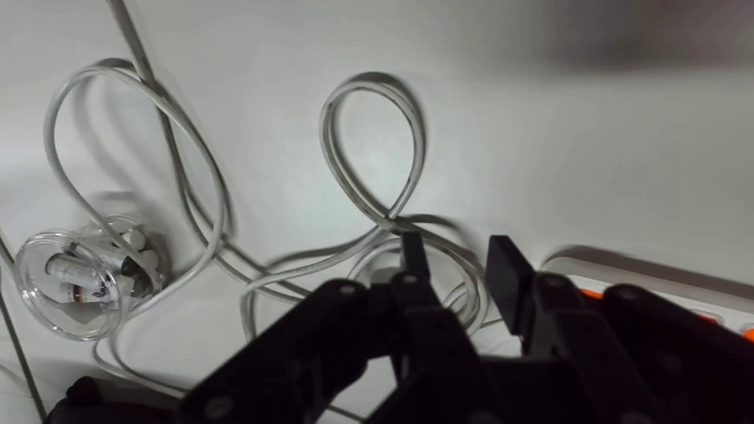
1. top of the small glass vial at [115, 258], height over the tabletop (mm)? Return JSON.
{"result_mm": 47}
